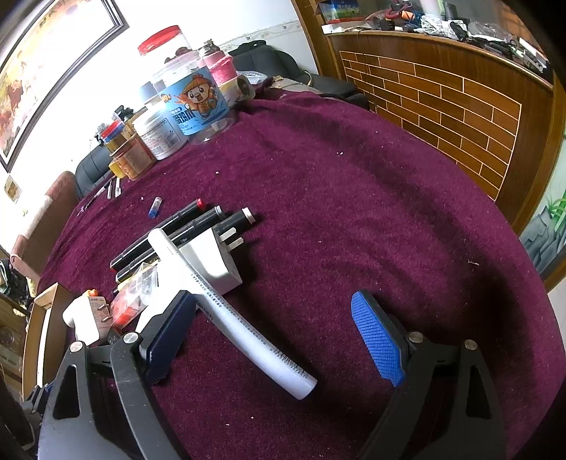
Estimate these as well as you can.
- camera-nearest of the surface at x=187, y=154 and the surface at x=302, y=402: the surface at x=302, y=402
- sensor-to-surface at x=344, y=163 distance: 19.1 cm
- the surface at x=99, y=154 distance to camera: 112.7 cm
- the surface at x=368, y=271 / the surface at x=302, y=402 distance: 8.7 cm
